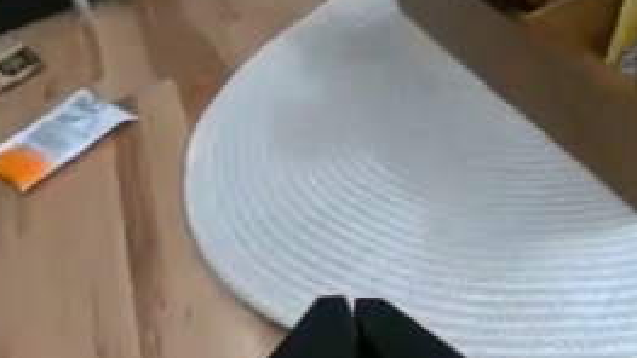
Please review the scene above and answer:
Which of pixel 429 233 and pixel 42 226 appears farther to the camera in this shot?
pixel 42 226

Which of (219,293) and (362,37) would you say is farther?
(362,37)

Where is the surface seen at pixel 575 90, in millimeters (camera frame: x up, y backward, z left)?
(33, -301, -96)

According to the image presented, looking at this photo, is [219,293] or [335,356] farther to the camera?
[219,293]

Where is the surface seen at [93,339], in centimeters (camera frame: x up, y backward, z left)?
(-6.5, -31.5, 9.1)

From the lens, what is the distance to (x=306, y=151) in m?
0.380

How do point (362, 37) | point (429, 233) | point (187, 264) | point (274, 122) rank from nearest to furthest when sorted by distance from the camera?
point (429, 233)
point (187, 264)
point (274, 122)
point (362, 37)

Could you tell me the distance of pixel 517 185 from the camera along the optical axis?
0.318m

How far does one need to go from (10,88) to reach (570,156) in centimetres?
40.2

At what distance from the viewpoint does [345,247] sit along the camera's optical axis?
31.7 cm

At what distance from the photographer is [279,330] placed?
0.291 meters

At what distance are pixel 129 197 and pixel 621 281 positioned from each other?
0.772 feet

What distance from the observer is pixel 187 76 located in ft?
1.608

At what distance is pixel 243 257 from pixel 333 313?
232 millimetres

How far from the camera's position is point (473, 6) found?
0.369 metres

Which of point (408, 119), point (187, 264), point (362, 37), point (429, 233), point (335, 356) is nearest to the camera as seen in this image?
point (335, 356)

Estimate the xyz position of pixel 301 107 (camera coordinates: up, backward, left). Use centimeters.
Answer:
(3.7, -41.7, 0.9)

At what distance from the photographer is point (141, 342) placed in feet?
1.004

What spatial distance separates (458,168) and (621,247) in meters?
0.081

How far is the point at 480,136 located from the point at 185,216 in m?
0.138

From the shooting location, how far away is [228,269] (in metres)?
0.324

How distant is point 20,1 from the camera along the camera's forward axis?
0.661m

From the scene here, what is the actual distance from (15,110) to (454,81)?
0.299 m
